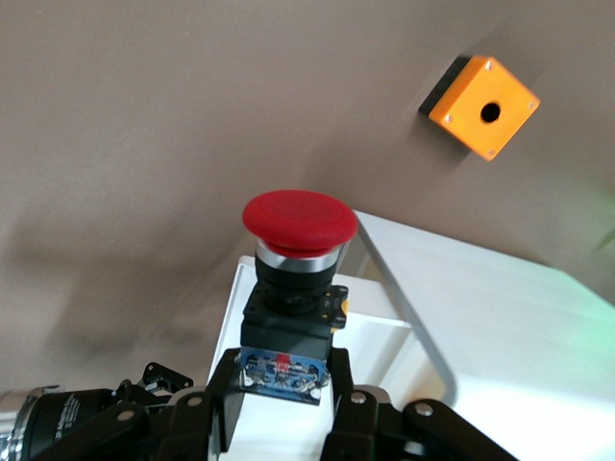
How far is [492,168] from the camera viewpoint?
0.47m

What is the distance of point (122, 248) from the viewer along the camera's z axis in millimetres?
466

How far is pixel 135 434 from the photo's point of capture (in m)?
0.10

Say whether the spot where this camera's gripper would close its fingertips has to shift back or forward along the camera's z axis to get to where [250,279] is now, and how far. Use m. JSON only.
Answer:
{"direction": "forward", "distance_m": 0.106}

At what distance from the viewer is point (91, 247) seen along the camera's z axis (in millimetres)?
461

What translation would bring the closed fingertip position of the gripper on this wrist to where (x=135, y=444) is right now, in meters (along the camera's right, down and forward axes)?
(-0.038, 0.000, -0.061)

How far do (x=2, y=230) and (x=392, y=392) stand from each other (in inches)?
18.62

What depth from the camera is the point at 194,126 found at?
40.7 centimetres

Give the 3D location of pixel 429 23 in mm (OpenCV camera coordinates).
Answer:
(125, -218, 385)

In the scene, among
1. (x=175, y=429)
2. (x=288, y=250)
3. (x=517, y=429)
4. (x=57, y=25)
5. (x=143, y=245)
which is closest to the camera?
(x=175, y=429)

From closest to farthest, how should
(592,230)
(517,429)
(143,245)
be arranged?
(517,429), (143,245), (592,230)

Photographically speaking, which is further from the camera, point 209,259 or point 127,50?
point 209,259

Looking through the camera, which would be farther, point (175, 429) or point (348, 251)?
point (348, 251)

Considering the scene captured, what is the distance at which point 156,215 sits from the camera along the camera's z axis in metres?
0.45

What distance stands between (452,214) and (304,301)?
419 millimetres

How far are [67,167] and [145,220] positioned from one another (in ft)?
0.33

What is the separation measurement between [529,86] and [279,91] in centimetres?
29.2

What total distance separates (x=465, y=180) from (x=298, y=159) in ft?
0.72

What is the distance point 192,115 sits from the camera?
40.1 cm

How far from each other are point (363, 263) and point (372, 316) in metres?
0.12

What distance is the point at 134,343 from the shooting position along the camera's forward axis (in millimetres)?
543

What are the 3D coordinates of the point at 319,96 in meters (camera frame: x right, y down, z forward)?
(0.011, -0.149, 0.408)

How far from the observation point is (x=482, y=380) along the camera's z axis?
22.8 cm

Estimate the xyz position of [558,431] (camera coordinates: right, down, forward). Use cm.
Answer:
(17.6, 14.1, 26.1)

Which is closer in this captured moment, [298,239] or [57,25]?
[298,239]

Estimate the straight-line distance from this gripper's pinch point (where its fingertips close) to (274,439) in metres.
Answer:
0.33

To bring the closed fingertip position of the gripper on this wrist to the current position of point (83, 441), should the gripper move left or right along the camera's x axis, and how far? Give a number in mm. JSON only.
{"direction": "left", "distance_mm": 49}
